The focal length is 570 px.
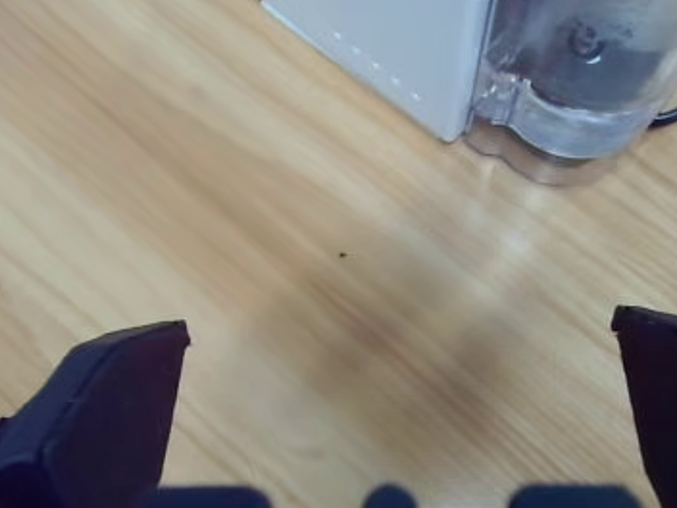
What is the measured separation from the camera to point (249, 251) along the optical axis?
0.275m

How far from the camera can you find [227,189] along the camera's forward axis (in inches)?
11.33

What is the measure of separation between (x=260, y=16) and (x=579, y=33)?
0.590 ft

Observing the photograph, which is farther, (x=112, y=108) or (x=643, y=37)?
(x=112, y=108)

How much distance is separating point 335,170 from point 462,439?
0.460 feet

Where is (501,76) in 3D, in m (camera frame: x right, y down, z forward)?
(0.065, -0.069, 0.236)

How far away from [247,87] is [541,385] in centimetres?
20.3

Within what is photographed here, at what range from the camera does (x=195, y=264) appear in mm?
275

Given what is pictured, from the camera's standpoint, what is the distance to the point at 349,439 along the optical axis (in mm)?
239

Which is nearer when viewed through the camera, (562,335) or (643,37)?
(643,37)

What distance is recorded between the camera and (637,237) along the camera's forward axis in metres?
0.259

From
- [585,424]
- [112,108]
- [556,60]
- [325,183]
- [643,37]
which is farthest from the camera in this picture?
[112,108]

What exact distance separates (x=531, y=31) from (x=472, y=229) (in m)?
0.088

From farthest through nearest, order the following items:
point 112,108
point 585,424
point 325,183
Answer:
point 112,108 → point 325,183 → point 585,424

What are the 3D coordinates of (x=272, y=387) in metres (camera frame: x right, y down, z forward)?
(-0.030, 0.059, 0.251)

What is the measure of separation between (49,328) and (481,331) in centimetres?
19.7

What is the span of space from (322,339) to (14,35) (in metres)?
0.230

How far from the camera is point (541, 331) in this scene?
0.248m

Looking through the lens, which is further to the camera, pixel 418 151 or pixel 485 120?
pixel 418 151

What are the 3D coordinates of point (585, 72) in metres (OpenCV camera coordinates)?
(0.087, -0.063, 0.207)

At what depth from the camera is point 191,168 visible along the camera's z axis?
29.4cm

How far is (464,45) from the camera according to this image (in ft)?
0.727

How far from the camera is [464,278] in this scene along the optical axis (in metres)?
0.260
